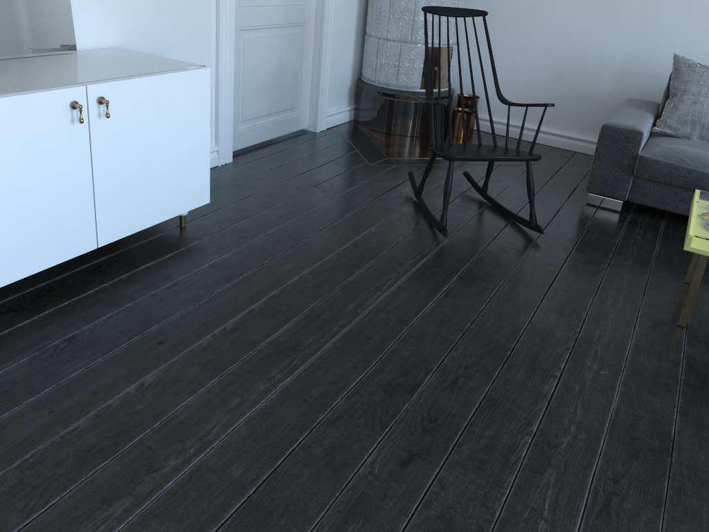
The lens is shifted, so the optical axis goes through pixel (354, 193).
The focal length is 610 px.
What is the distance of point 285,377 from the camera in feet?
6.11

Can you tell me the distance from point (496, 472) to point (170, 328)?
112 cm

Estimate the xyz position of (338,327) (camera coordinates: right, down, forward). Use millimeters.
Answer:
(-57, 472, 2139)

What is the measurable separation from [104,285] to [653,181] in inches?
110

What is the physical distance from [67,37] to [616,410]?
2462 mm

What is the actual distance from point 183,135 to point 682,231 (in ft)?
8.57

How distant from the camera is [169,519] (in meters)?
1.37

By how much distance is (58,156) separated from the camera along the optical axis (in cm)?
203

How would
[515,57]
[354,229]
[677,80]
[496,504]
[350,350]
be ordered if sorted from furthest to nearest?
[515,57] > [677,80] > [354,229] > [350,350] > [496,504]

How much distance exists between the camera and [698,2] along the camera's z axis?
3.95m

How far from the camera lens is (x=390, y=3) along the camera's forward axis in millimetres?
4306

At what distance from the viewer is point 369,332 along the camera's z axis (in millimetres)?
2128

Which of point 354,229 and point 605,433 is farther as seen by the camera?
point 354,229

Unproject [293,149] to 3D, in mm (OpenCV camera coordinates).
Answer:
(-399, -290, 4017)

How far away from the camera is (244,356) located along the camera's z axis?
1.94 metres

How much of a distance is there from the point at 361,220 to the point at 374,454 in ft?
4.99

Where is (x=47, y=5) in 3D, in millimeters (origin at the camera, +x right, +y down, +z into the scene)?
(-1217, -742, 2416)

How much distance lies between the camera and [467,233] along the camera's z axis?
3.00 metres

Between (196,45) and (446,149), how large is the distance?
4.67 ft

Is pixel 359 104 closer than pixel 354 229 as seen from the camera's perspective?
No

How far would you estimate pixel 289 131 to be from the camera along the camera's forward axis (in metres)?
4.27

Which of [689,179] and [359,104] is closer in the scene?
[689,179]

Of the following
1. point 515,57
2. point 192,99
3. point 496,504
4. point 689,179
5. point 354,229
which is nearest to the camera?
point 496,504
